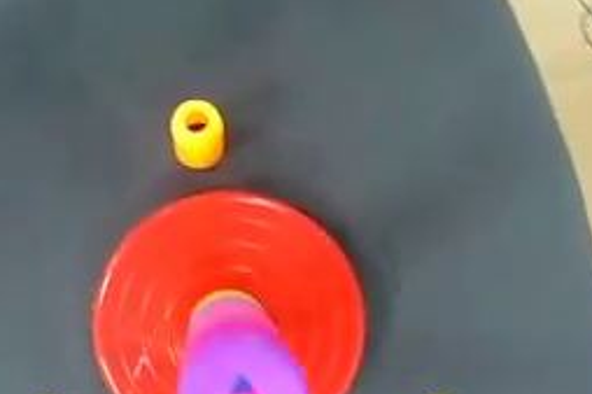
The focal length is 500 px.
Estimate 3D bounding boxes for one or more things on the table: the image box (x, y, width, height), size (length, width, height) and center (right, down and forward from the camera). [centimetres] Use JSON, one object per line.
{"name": "orange cylinder", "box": [170, 98, 56, 72], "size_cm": [3.4, 2.7, 5.1], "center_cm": [-5.8, -3.6, 29.6]}

